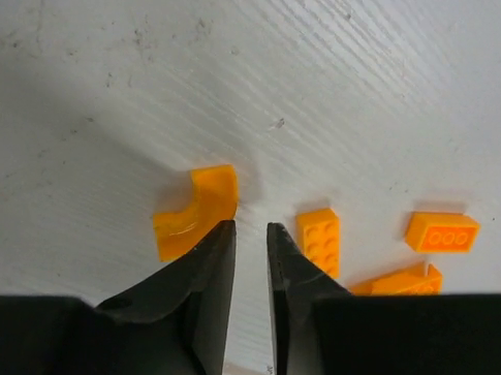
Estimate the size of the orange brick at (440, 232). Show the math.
True size ≈ 3.4 cm
Opposite edges: (407, 231), (476, 234)
Size in pixels = √((476 - 407)² + (234 - 231)²) = 69 px
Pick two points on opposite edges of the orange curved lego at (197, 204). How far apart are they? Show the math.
True size ≈ 3.6 cm
Opposite edges: (156, 236), (235, 176)
Size in pixels = √((235 - 156)² + (236 - 176)²) = 99 px
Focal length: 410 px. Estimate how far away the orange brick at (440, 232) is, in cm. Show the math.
Depth = focal length × true size / size in pixels = 410 × 3.4 / 69 = 20.2 cm
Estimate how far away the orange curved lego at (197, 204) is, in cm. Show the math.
Depth = focal length × true size / size in pixels = 410 × 3.6 / 99 = 14.9 cm
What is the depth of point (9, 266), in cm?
14.6
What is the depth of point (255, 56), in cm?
13.7
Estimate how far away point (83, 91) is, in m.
0.127
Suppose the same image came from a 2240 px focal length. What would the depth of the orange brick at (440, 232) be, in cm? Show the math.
Depth = focal length × true size / size in pixels = 2240 × 3.4 / 69 = 110.4 cm
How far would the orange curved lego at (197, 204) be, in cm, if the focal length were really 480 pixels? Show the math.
Depth = focal length × true size / size in pixels = 480 × 3.6 / 99 = 17.5 cm
